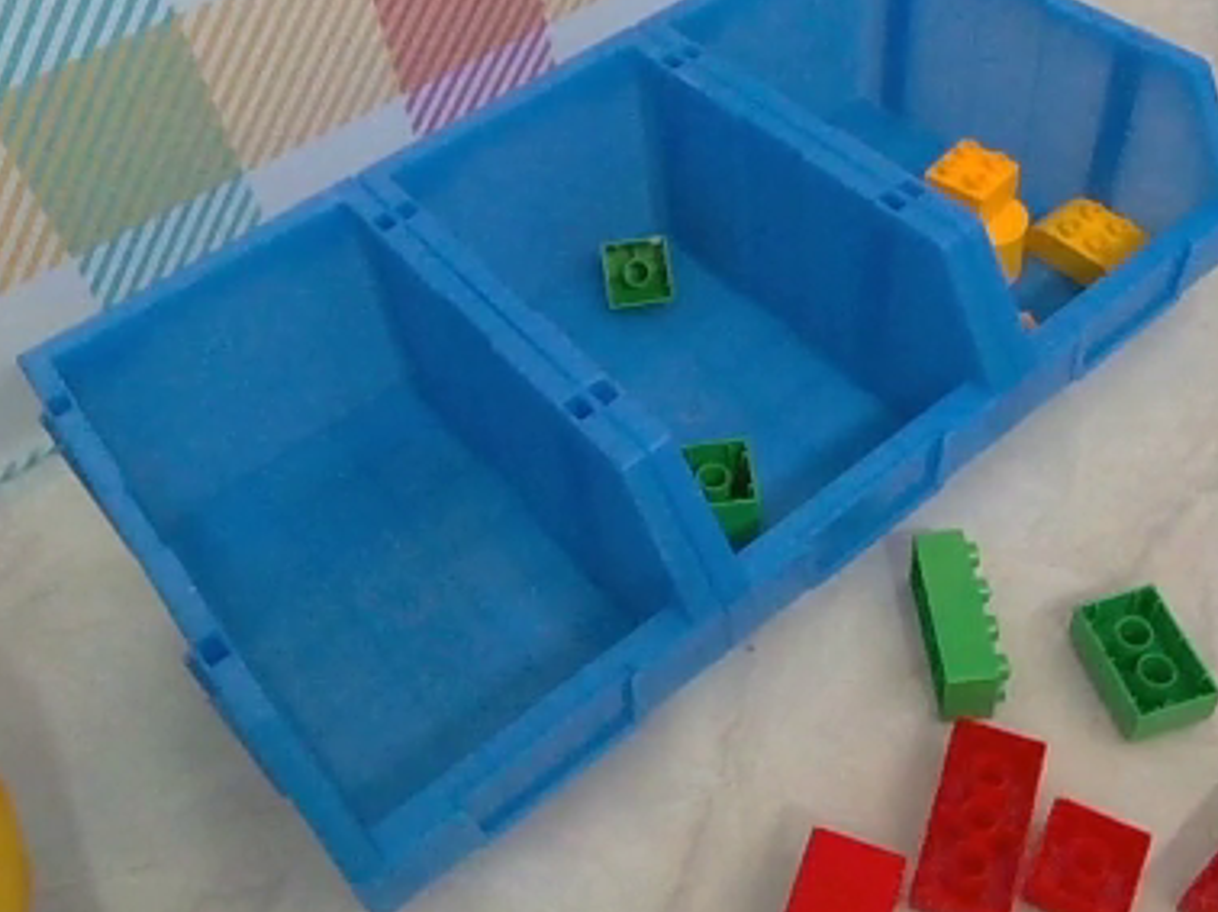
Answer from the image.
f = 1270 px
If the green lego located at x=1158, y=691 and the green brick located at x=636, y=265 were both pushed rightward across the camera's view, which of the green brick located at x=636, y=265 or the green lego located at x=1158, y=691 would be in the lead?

the green lego

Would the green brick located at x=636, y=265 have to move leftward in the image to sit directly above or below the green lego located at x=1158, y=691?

no

